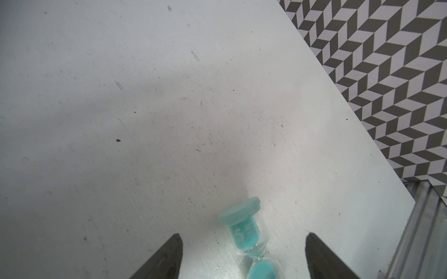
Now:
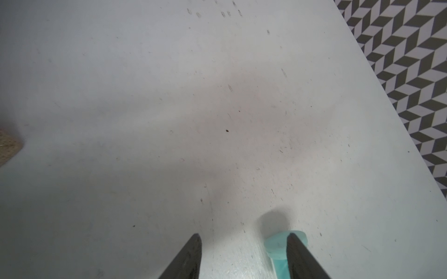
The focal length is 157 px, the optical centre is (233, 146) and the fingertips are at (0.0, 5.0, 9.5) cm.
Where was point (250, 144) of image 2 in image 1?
[155, 149]
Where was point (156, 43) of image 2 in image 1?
out of view
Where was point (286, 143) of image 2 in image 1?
[205, 138]
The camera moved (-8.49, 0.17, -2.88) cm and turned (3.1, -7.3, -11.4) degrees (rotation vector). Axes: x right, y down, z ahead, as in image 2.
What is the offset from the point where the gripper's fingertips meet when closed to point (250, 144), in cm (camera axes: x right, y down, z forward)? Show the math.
Same point in image 1: (155, 149)
Lens distortion: small
With the camera's turn undone = (155, 149) rotated by (-3.1, 7.3, 11.4) degrees = (179, 144)
Parallax in x = 179 - 250 = -71 px
Pixels from centre = 179 - 233 = -54 px
Depth = (focal length · move right - pixels from centre · move ahead) / parallax = (157 · (-8.49) - (-54) · (-2.88)) / (-71) = (-1332.93 - 155.52) / (-71) = -1488.45 / (-71) = 21.0 cm
Right of the camera = (x - centre x) · depth / focal length = (250 - 233) · 21.0 / 157 = 2.3 cm
Down from the camera = (y - centre y) · depth / focal length = (144 - 146) · 21.0 / 157 = -0.3 cm
From the fingertips = (right, down, depth) - fingertips = (2.3, -0.3, 21.0) - (0.0, 5.0, 9.5) = (2.3, -5.3, 11.5) cm
Between the fingers? no
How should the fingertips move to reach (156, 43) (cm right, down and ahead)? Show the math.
Same point in image 1: out of view, so can't triangulate
Estimated depth ≈ 20.7 cm
Right of the camera ≈ -10.3 cm
Down from the camera ≈ -12.8 cm
From the fingertips = (right, down, depth) - fingertips = (-10.3, -12.8, 20.7) - (0.0, 5.0, 9.5) = (-10.3, -17.8, 11.2) cm
Between the fingers? no
